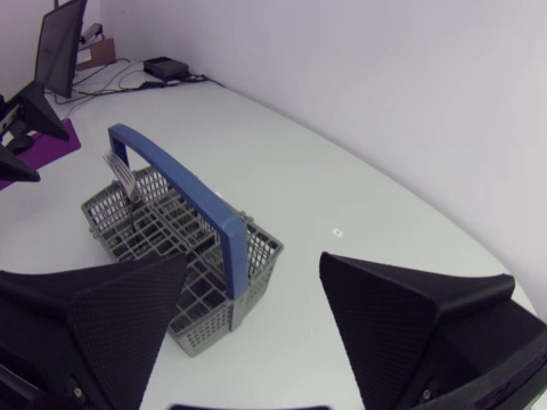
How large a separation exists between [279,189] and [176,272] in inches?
17.18

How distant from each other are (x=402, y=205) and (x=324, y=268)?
52.0 cm

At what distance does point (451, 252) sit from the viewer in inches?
17.97

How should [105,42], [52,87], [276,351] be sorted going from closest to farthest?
[276,351], [52,87], [105,42]

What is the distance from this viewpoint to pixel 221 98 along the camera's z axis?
81.7cm

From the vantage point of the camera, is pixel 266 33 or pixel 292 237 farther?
pixel 266 33

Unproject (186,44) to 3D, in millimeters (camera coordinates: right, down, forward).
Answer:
(-377, -707, 939)

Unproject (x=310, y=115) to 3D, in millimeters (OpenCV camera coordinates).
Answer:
(110, -258, 716)

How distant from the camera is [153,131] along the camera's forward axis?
62.0 centimetres

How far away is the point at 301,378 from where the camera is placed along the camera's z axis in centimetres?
27.4

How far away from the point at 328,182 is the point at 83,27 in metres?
2.70

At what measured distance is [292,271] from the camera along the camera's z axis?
0.39 m

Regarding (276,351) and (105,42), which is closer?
(276,351)

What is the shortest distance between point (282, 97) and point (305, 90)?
0.10m

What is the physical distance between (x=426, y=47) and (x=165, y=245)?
0.60m

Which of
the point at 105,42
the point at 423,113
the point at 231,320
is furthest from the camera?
the point at 105,42

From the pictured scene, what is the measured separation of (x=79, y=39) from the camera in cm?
53.9

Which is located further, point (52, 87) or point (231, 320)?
point (52, 87)

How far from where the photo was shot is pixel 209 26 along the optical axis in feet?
2.61

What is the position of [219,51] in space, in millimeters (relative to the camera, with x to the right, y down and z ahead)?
(-196, -573, 833)

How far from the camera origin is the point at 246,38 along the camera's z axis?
71.8cm

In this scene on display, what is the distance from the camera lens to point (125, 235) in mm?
256

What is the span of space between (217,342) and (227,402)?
0.275ft
